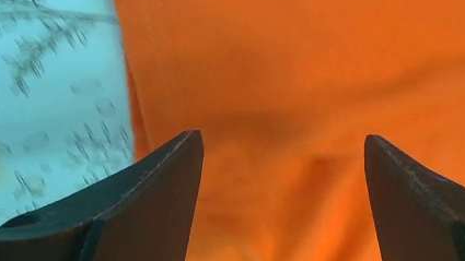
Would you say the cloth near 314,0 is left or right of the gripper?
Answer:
right
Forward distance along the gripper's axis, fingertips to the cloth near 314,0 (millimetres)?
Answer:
70
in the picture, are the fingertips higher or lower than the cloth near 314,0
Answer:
lower
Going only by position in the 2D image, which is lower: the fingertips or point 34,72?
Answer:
the fingertips
